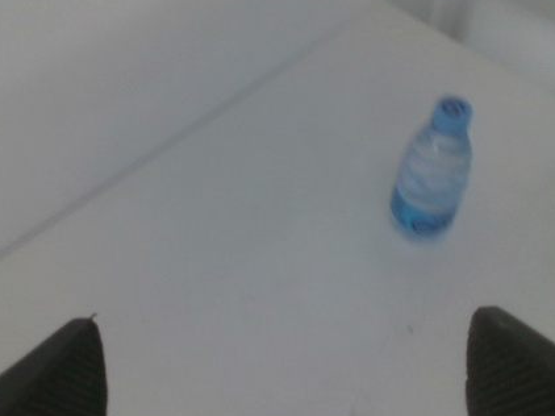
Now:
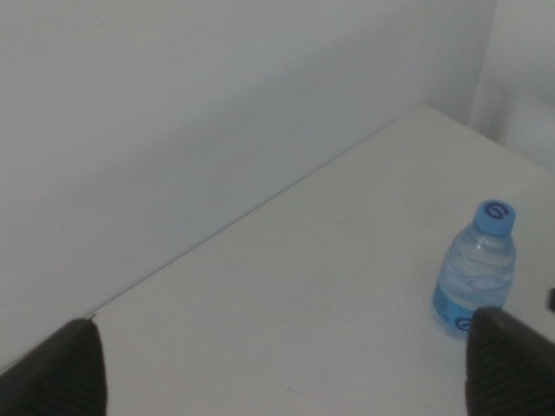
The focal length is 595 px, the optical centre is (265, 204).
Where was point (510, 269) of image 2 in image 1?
[466, 168]
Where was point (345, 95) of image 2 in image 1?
out of view
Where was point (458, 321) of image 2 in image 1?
[415, 225]
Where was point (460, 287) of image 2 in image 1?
[417, 190]
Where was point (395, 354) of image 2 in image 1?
[352, 258]
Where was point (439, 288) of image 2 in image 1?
[397, 192]
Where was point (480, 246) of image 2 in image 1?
[437, 147]
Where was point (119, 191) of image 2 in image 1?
[59, 100]
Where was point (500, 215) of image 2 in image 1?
[457, 113]
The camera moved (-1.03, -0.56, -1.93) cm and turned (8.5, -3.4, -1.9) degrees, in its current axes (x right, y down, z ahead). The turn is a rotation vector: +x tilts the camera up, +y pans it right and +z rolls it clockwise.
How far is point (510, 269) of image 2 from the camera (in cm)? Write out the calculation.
Same point in image 1: (466, 168)
Lens distortion: small
Corrected for the turn = (466, 168) rotated by (-8.5, 3.4, 1.9) degrees = (507, 264)
Disparity in y = 264 - 269 = -5 px, too small to triangulate
Estimated depth: about 54.1 cm
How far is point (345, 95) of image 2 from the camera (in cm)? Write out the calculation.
Same point in image 1: out of view, so can't triangulate
Estimated depth: about 76.3 cm
